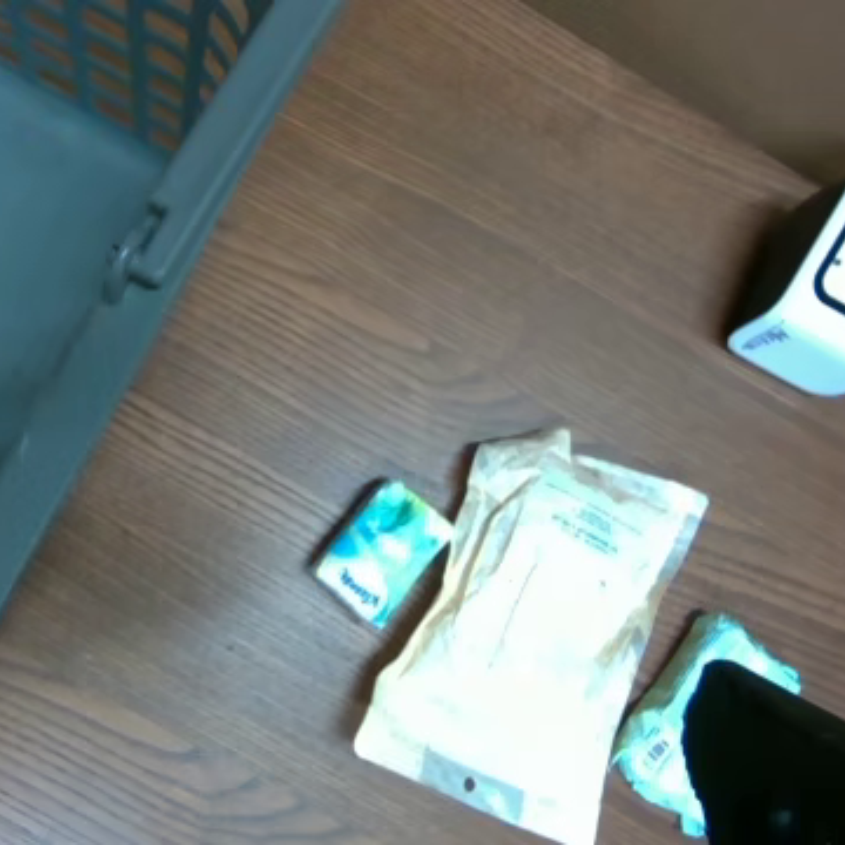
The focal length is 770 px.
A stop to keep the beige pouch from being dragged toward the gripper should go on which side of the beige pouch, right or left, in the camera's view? Left.
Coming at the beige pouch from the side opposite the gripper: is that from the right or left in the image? Right.
